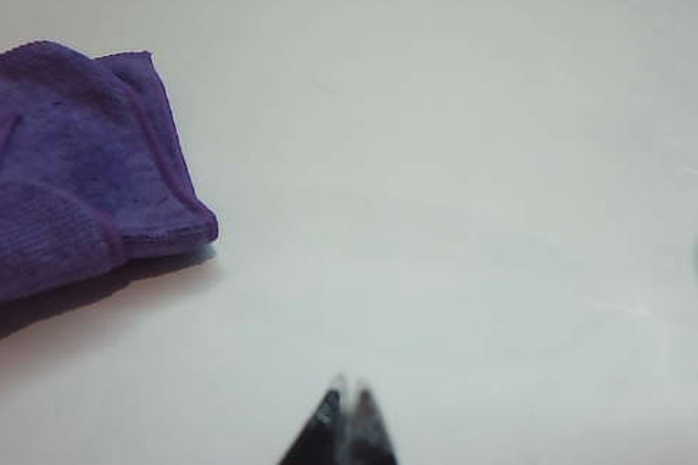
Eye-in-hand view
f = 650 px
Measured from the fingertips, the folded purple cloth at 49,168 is nine inches away.
